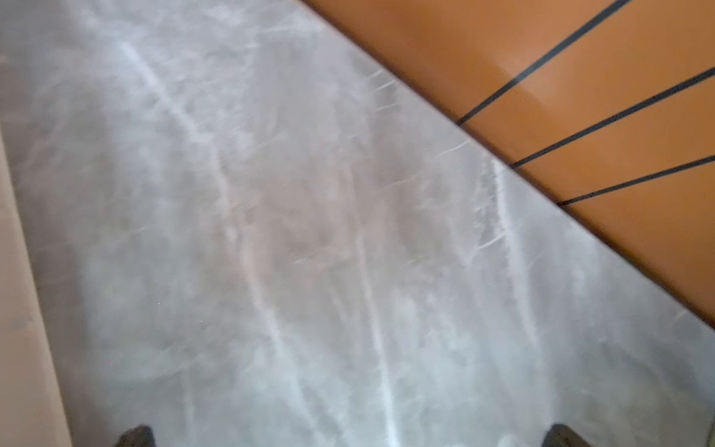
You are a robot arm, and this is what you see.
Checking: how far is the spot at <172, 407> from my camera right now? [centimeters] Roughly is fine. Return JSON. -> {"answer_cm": 12}
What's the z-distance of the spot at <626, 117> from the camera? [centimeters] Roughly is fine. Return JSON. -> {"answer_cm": 16}
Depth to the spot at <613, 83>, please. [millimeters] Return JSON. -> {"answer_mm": 150}
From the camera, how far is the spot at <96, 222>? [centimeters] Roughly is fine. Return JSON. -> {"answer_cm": 12}
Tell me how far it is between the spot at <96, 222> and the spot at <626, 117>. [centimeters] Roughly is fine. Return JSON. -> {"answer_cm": 20}
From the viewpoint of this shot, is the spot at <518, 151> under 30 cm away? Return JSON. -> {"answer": true}
